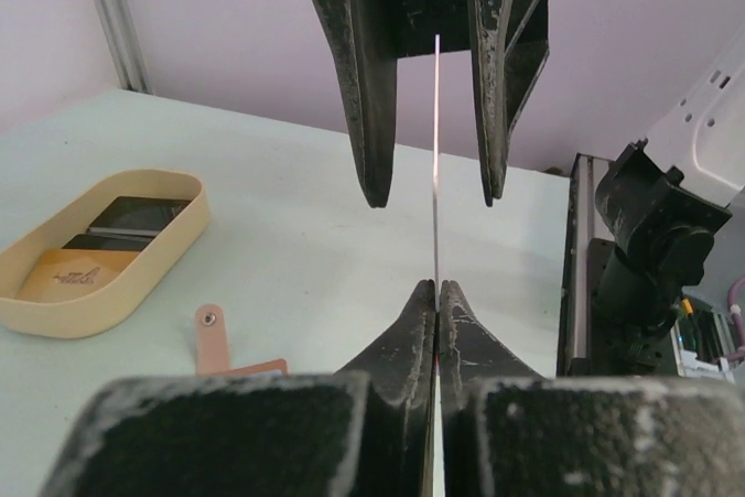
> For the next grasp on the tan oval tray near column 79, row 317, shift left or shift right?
left
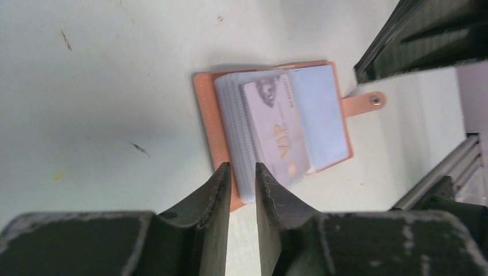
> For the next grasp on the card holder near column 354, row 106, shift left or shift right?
right
